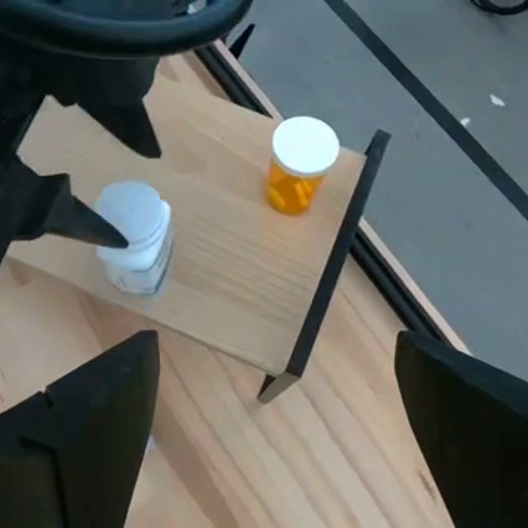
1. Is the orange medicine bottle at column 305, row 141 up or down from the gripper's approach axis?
Up.
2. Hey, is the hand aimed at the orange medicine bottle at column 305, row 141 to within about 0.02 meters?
Nope.
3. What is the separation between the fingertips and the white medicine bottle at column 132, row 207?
0.185 meters.
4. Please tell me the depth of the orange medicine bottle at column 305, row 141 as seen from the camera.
0.315 meters.
